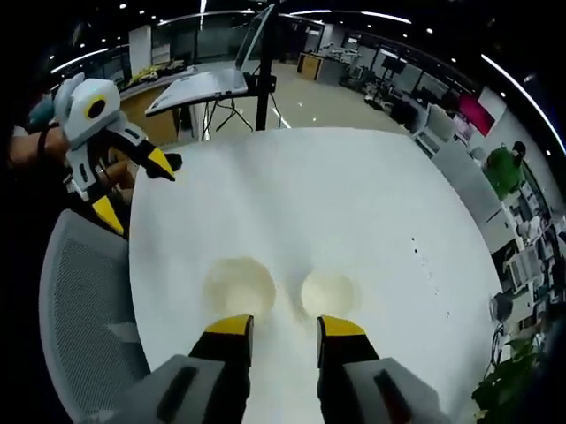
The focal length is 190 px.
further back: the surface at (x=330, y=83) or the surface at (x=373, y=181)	surface at (x=330, y=83)
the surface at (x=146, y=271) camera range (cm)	26.1
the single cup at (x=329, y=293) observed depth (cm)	21.6
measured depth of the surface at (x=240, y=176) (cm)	40.5
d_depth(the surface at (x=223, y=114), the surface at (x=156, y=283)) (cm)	170.0
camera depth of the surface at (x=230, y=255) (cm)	30.6
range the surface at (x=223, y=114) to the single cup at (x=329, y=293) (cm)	244.5
